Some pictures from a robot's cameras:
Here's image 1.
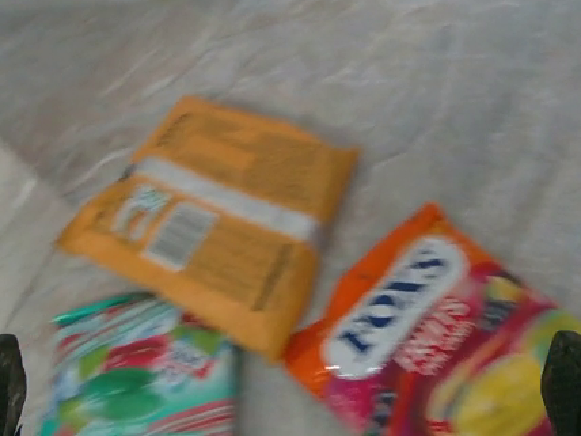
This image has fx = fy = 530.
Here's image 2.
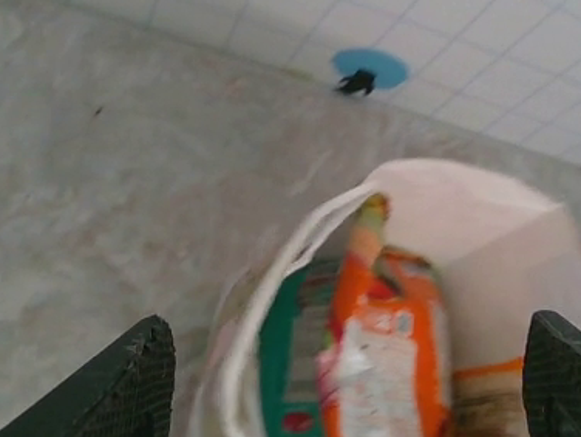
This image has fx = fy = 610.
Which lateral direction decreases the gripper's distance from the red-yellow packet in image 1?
right

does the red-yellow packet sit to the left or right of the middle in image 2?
right

